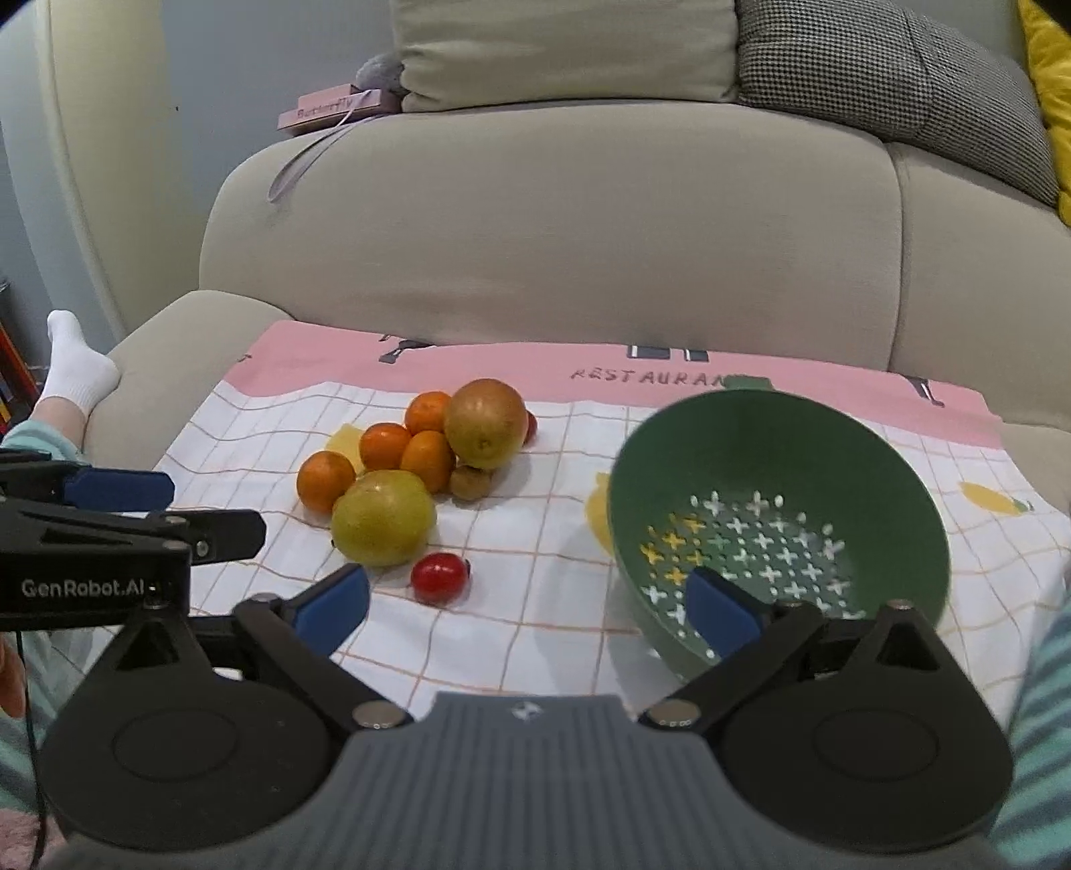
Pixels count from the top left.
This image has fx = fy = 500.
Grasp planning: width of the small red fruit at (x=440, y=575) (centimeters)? Around 3.4 centimeters across.
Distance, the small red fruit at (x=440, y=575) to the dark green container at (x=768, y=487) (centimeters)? ~22.3 centimeters
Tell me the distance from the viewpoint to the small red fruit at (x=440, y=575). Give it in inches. Its depth is about 11.4 inches.
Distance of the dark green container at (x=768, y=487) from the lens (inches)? Somewhere near 12.4 inches.
